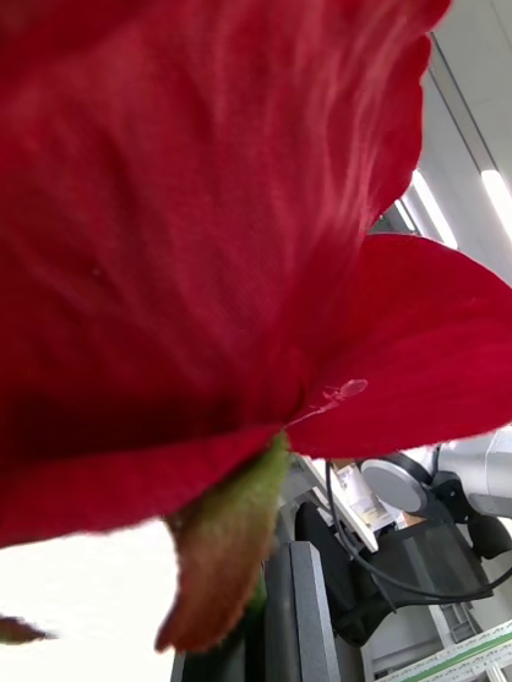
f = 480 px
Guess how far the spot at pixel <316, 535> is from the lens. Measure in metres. approximately 2.23 m
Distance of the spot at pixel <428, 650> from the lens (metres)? approximately 3.03 m
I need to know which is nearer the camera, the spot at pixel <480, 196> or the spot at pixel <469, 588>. the spot at pixel <469, 588>
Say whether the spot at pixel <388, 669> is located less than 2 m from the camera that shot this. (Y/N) N
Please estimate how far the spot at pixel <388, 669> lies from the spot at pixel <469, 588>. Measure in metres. approximately 1.44 m
